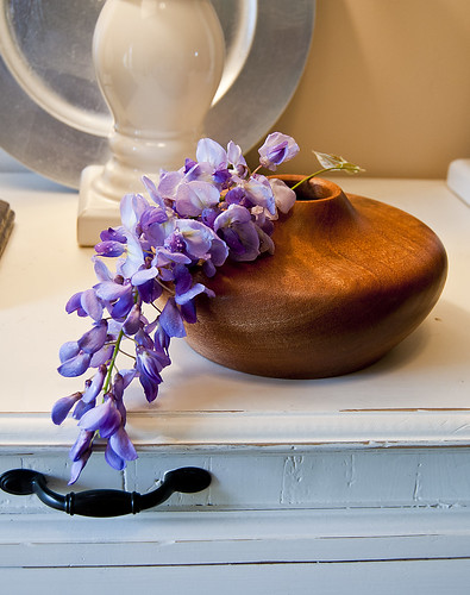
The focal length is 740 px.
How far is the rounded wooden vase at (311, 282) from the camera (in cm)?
42.6
